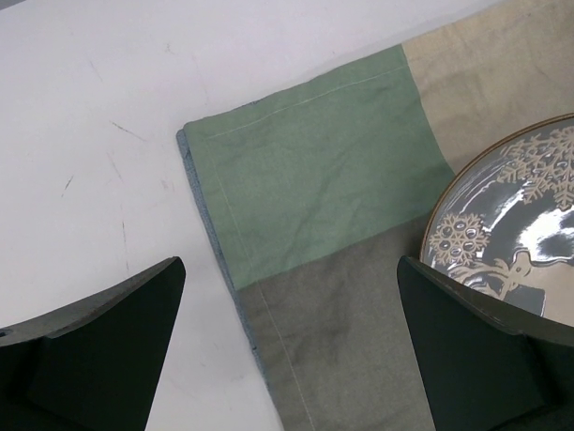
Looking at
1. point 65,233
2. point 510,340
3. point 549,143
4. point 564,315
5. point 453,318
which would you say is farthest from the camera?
point 65,233

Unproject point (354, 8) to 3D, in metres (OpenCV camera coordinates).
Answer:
(0.065, -0.200, 0.358)

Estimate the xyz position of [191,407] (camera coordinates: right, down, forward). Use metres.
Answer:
(-0.080, 0.161, 0.305)

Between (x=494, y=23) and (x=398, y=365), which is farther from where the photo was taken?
(x=494, y=23)

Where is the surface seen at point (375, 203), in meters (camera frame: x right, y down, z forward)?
(0.076, -0.010, 0.315)

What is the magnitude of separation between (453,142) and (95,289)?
1.135 ft

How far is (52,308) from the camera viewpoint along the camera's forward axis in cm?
33.5

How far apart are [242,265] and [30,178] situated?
23.1 centimetres

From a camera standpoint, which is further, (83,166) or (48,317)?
(83,166)

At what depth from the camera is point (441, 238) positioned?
27.1cm

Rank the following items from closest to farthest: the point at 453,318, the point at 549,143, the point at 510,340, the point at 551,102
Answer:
the point at 510,340
the point at 453,318
the point at 549,143
the point at 551,102

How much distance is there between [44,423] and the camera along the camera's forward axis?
0.227 feet

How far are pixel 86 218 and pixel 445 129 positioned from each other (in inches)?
13.29

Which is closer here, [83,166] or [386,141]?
[386,141]

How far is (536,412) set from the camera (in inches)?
2.51

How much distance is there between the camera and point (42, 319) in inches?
3.37

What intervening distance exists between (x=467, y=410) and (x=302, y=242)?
229 millimetres

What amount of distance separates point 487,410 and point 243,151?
283 mm

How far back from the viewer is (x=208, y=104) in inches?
13.95

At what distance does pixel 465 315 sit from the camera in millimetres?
90

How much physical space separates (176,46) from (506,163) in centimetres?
31.7

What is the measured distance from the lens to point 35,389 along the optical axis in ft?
0.214

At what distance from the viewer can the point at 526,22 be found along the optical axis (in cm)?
33.1
